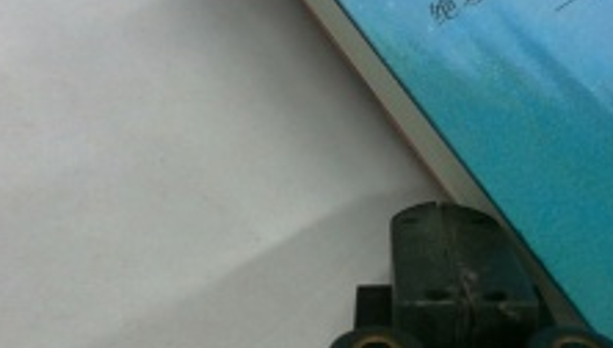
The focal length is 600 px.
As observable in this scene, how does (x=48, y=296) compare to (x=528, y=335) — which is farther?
(x=48, y=296)

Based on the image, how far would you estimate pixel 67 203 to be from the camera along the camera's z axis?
11.3cm

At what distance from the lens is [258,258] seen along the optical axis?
0.367 ft

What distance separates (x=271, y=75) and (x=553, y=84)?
0.191 feet

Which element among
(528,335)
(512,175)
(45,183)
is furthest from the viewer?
(45,183)

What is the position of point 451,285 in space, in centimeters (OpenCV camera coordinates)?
(1.8, 1.4, 7.2)

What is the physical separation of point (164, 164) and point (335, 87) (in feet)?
0.13

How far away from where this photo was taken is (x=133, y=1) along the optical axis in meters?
0.13

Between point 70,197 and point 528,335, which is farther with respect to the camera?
point 70,197

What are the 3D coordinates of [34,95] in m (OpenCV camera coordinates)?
(-0.050, -0.014, 0.122)

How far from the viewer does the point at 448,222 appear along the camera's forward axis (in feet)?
0.29

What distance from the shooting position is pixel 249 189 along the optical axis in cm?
11.8

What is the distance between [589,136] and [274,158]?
59 millimetres

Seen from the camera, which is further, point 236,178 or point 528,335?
point 236,178

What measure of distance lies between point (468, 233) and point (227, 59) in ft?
0.22

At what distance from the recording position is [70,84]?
4.87 inches

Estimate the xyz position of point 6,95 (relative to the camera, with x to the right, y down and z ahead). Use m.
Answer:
(-0.055, -0.014, 0.121)

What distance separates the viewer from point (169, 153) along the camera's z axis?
11.9cm

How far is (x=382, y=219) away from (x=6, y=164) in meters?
0.07

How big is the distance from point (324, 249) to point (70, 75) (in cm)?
6.0

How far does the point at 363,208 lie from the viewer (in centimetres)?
11.8

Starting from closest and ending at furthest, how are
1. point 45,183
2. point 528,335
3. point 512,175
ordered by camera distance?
point 528,335, point 512,175, point 45,183

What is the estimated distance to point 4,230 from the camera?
110 millimetres
